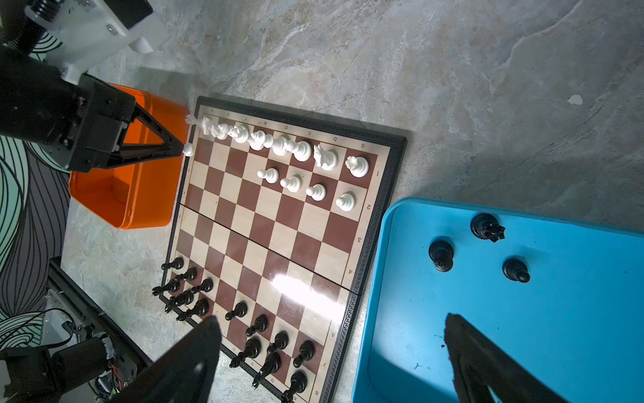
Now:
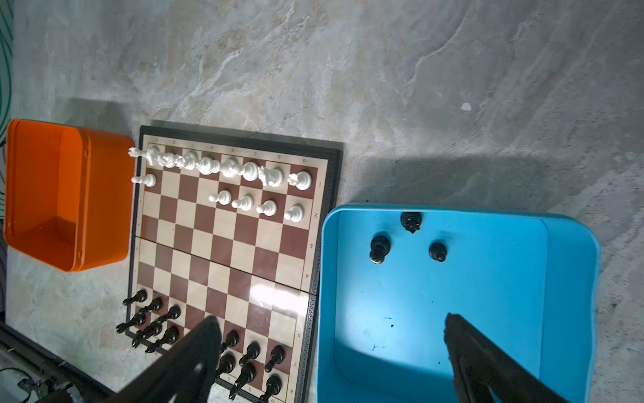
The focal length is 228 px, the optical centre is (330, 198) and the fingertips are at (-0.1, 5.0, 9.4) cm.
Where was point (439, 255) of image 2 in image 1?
[520, 274]
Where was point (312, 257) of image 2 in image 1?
[358, 252]
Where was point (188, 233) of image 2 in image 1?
[230, 208]
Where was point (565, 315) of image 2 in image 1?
out of view
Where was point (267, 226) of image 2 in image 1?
[312, 211]
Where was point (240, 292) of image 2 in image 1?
[275, 276]
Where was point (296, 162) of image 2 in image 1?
[353, 146]
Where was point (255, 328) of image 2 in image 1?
[286, 318]
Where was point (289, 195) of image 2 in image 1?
[341, 181]
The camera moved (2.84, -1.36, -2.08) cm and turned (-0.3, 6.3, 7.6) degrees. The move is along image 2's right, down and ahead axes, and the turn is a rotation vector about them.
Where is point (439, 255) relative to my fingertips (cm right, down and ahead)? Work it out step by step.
Match in image 1: (520, 274)
Lens distortion: small
Corrected for the turn = (520, 274) rotated by (0.3, -6.3, -7.6) degrees = (488, 245)
Shift in x = 488 - 439 = 49 px
Pixels from centre = 488 - 330 = 158 px
Depth = (focal length * move right - pixels from centre * move ahead) / shift = (228 * 2.84 - 158 * (-2.08)) / 49 = (647.52 - (-328.64)) / 49 = 976.16 / 49 = 19.9 cm
Right of the camera ≈ 9.5 cm
Down from the camera ≈ 4.7 cm
Offset = (right, down, depth) - fingertips = (9.5, 4.7, 19.9) - (-0.1, 5.0, 9.4) = (9.6, -0.3, 10.5) cm
Between the fingers? no
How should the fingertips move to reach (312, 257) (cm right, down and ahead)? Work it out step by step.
Match in image 1: (358, 252)
Lens distortion: small
Corrected for the turn = (358, 252) rotated by (0.3, -6.3, -7.6) degrees = (340, 248)
Shift in x = 340 - 312 = 28 px
Pixels from centre = 340 - 330 = 10 px
Depth = (focal length * move right - pixels from centre * move ahead) / shift = (228 * 2.84 - 10 * (-2.08)) / 28 = (647.52 - (-20.8)) / 28 = 668.32 / 28 = 23.9 cm
Right of the camera ≈ -1.9 cm
Down from the camera ≈ 5.8 cm
Offset = (right, down, depth) - fingertips = (-1.9, 5.8, 23.9) - (-0.1, 5.0, 9.4) = (-1.8, 0.8, 14.5) cm
Between the fingers? no
